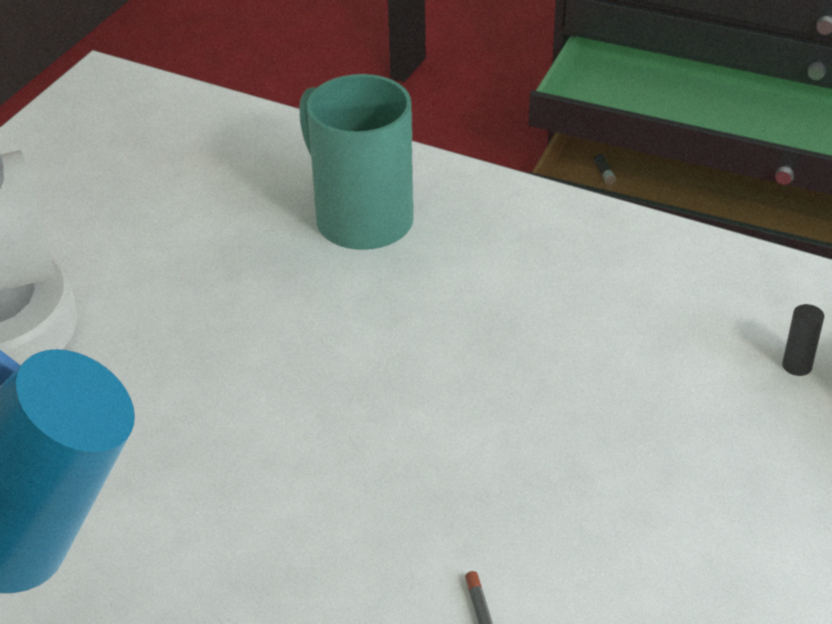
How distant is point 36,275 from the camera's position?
971 millimetres

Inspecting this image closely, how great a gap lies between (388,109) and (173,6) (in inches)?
79.47

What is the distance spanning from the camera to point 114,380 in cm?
64.8

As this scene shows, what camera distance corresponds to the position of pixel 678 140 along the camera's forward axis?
7.413ft

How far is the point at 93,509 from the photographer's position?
91.7 cm

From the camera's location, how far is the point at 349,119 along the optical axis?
3.618ft

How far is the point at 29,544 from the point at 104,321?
16.52 inches

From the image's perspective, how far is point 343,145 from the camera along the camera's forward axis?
103.4 cm

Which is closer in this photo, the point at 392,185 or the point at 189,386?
the point at 189,386

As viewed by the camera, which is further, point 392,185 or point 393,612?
point 392,185

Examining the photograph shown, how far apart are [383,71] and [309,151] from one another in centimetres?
170.2

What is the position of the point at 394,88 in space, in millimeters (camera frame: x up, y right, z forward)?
(165, -16, 1073)

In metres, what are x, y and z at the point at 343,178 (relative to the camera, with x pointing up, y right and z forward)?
(0.097, -0.053, 1.055)

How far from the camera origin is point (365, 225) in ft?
3.550

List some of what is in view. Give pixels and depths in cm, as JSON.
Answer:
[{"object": "mug", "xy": [360, 162], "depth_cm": 104.2}, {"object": "cylinder", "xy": [803, 340], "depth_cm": 97.0}]

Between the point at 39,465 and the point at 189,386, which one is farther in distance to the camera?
the point at 189,386

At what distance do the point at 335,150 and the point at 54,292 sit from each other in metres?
0.222

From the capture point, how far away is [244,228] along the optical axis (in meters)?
1.119
